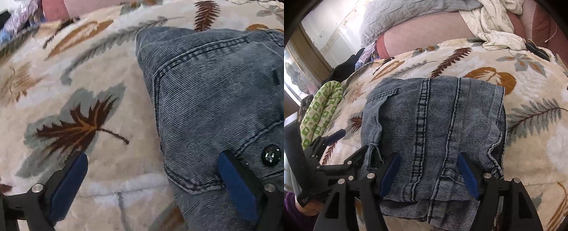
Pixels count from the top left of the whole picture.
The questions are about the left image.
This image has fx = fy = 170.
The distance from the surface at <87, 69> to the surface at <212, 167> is 224 millimeters.
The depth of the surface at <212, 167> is 102 millimeters.
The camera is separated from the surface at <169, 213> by 118 millimeters.
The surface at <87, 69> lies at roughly 250 millimeters from the camera.
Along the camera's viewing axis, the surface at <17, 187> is 151 millimeters out.
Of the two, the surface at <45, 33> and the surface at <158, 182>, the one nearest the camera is the surface at <158, 182>.
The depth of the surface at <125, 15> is 360 millimeters.
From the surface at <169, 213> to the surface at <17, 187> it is 177 millimeters.
